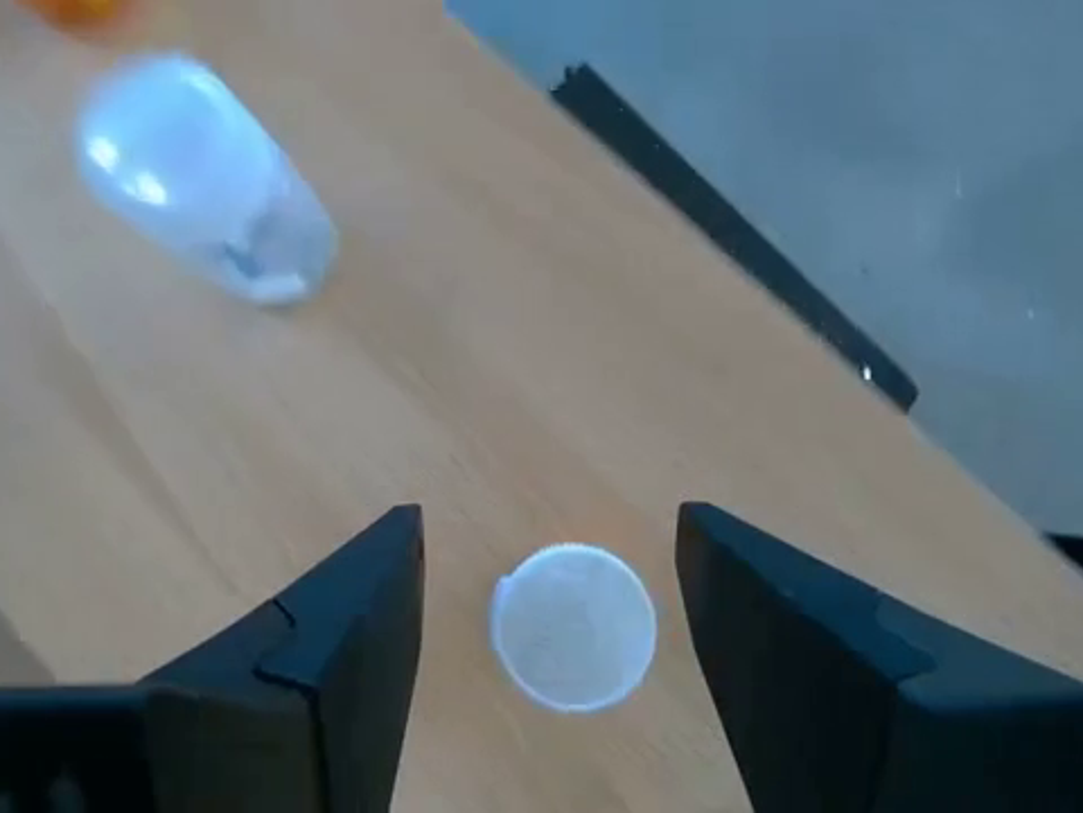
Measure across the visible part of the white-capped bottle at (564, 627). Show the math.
Physical size ≈ 3.9 cm
Opposite edges: (490, 627), (655, 627)
Size in pixels = 655 - 490 = 165 px
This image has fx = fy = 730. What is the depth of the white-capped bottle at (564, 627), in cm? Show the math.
Distance = focal length · physical size / size in pixels = 730 · 3.9 / 165 = 17.3 cm
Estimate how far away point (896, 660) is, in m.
0.062
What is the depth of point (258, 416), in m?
0.182
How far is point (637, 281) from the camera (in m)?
0.180
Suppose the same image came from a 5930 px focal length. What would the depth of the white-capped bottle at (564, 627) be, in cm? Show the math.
Distance = focal length · physical size / size in pixels = 5930 · 3.9 / 165 = 140.2 cm
